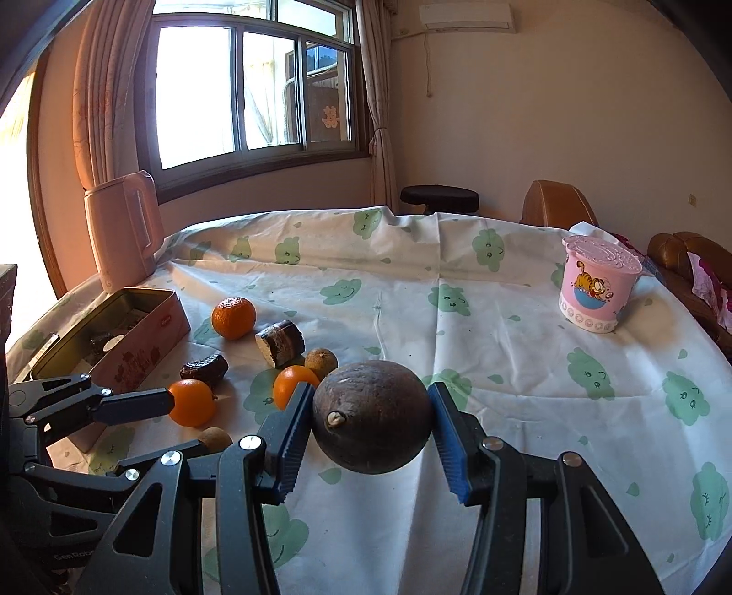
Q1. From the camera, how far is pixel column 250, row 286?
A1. around 34.5 centimetres

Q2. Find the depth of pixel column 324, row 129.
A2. around 175.8 centimetres

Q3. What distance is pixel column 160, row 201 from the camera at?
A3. around 91.3 centimetres

